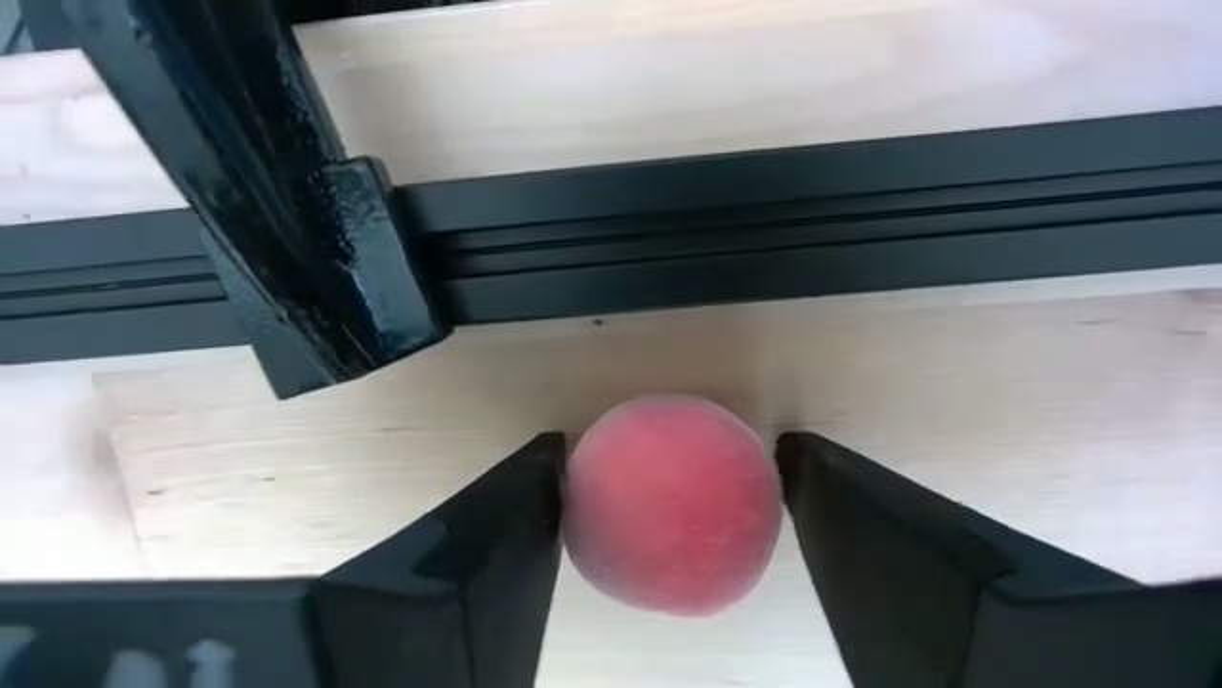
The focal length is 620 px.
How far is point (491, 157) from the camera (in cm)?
9.5
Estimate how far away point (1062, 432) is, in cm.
9.7
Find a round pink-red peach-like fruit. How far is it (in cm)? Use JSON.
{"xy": [673, 501], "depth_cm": 8.6}
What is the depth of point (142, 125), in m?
0.07
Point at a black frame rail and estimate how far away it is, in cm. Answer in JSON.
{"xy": [764, 182], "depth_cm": 9.0}
